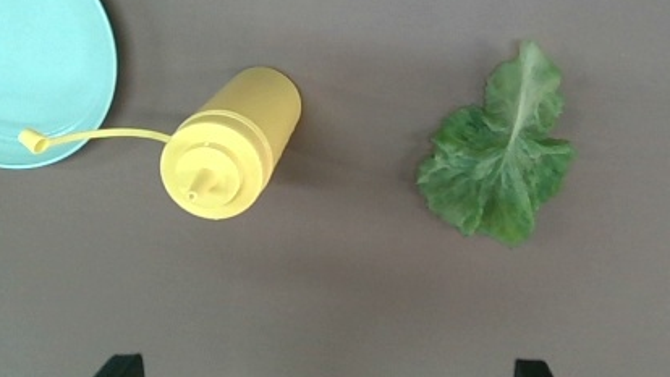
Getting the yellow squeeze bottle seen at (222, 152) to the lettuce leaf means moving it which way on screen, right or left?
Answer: Right.
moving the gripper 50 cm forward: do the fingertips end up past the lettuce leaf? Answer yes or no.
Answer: Yes.
